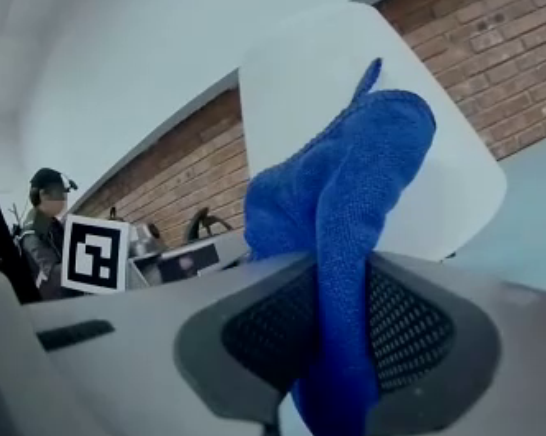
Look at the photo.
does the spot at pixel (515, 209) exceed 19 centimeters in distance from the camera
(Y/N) Y
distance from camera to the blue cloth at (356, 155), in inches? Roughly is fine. Estimated at 4 inches.
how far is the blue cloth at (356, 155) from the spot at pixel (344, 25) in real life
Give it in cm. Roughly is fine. approx 10 centimeters
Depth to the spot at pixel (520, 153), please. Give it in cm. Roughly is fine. The camera is 52 centimeters from the spot at pixel (520, 153).
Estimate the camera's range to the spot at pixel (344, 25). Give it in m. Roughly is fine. Somewhere near 0.12 meters.
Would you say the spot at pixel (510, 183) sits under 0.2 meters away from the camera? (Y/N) N
